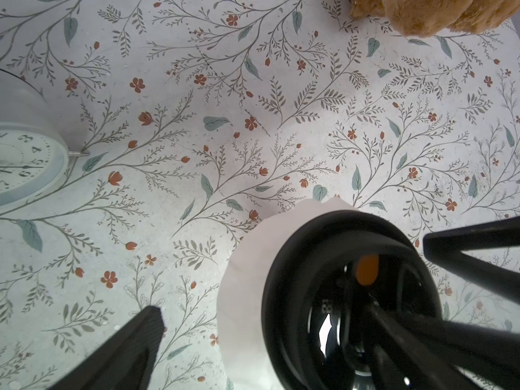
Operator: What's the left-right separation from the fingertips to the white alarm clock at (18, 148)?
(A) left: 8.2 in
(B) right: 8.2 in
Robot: A
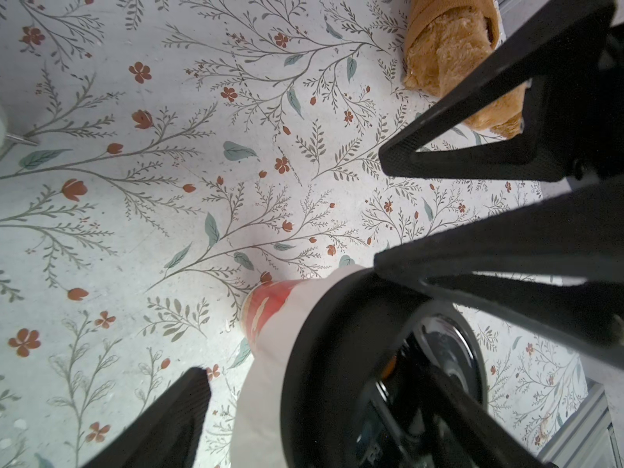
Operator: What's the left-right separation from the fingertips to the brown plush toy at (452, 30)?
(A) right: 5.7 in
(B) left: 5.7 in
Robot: A
